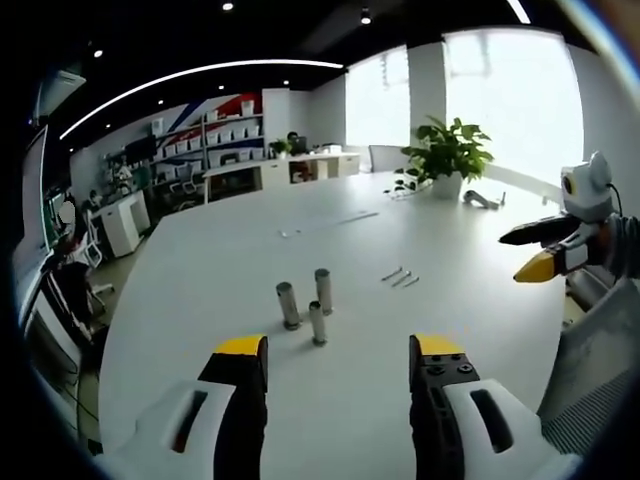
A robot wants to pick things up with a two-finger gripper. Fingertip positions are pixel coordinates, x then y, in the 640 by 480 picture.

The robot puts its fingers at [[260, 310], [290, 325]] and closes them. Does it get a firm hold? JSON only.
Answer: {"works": false, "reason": "slips"}

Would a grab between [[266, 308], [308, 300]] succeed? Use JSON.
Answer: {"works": true}

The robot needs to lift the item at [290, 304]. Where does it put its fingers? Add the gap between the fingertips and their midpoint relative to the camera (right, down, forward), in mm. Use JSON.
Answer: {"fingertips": [[272, 309], [304, 303]], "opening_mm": 41, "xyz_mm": [-56, 77, 252]}

